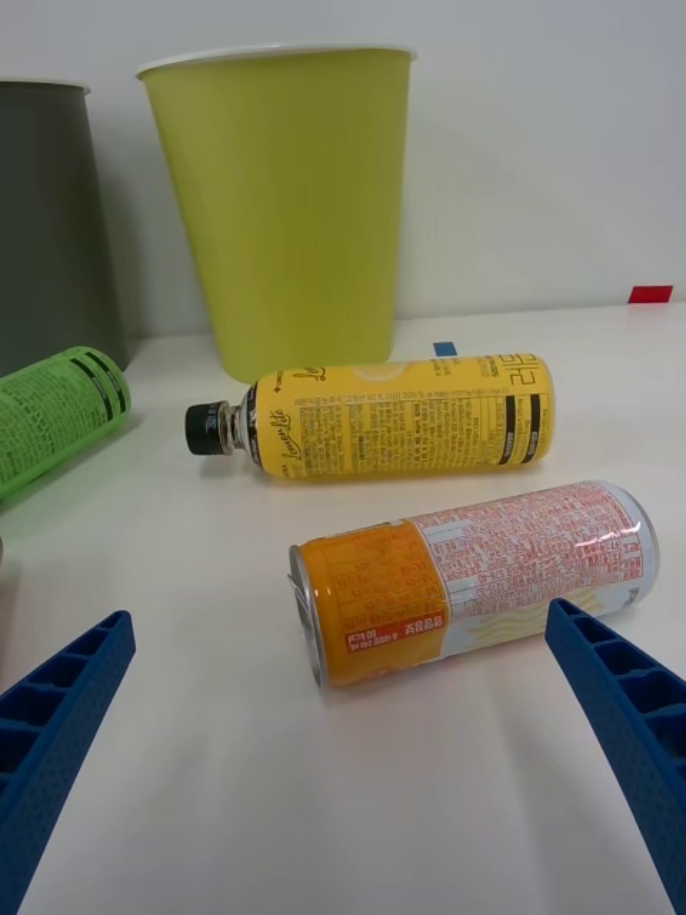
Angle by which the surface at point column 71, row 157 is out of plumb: 8 degrees
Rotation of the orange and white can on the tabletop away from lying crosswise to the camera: 15 degrees
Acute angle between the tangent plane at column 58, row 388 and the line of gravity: 43 degrees
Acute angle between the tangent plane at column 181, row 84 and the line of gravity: 12 degrees
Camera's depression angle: 30 degrees
